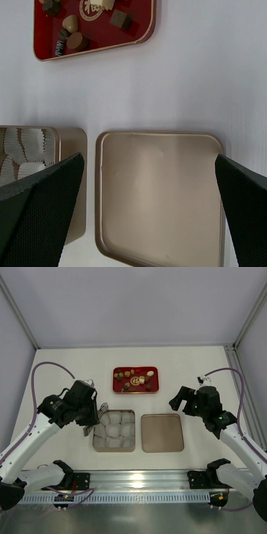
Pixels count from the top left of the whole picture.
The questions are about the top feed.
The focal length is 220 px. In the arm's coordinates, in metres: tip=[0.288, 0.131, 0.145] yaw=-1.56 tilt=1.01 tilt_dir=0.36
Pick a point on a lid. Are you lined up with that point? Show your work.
Lid: at (158, 188)
Spot straight below the gripper: (202, 153)
Offset right in the image ≈ -0.061 m
Offset up in the image ≈ -0.049 m
Image right, in the arm's axes = (cos(yaw), sin(yaw)) = (cos(-1.56), sin(-1.56)) = (0.011, -1.000)
Image up, in the arm's axes = (-sin(yaw), cos(yaw)) = (1.000, 0.011)
Move = offset right × image right + offset up × image up = -0.061 × (0.011, -1.000) + (-0.049) × (1.000, 0.011) = (-0.050, 0.060) m
Goal = tip + move = (0.288, 0.131) + (-0.050, 0.060) = (0.238, 0.191) m
Distance to move = √((-0.050)² + 0.060²) = 0.078 m
Lined up (within 0.02 m)? 0.078 ≥ 0.02, so no
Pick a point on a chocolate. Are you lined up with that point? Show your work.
Chocolate: at (73, 34)
Spot straight below the gripper: (202, 153)
Offset right in the image ≈ -0.194 m
Offset up in the image ≈ 0.180 m
Image right, in the arm's axes = (cos(yaw), sin(yaw)) = (cos(-1.56), sin(-1.56)) = (0.011, -1.000)
Image up, in the arm's axes = (-sin(yaw), cos(yaw)) = (1.000, 0.011)
Move = offset right × image right + offset up × image up = -0.194 × (0.011, -1.000) + 0.180 × (1.000, 0.011) = (0.178, 0.196) m
Goal = tip + move = (0.288, 0.131) + (0.178, 0.196) = (0.466, 0.327) m
Distance to move = √(0.178² + 0.196²) = 0.265 m
Lined up (within 0.02 m)? 0.265 ≥ 0.02, so no
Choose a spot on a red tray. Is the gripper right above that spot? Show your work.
Red tray: at (104, 38)
Spot straight below the gripper: (202, 153)
Offset right in the image ≈ -0.145 m
Offset up in the image ≈ 0.170 m
Image right, in the arm's axes = (cos(yaw), sin(yaw)) = (cos(-1.56), sin(-1.56)) = (0.011, -1.000)
Image up, in the arm's axes = (-sin(yaw), cos(yaw)) = (1.000, 0.011)
Move = offset right × image right + offset up × image up = -0.145 × (0.011, -1.000) + 0.170 × (1.000, 0.011) = (0.168, 0.147) m
Goal = tip + move = (0.288, 0.131) + (0.168, 0.147) = (0.456, 0.278) m
Distance to move = √(0.168² + 0.147²) = 0.223 m
Lined up (within 0.02 m)? 0.223 ≥ 0.02, so no
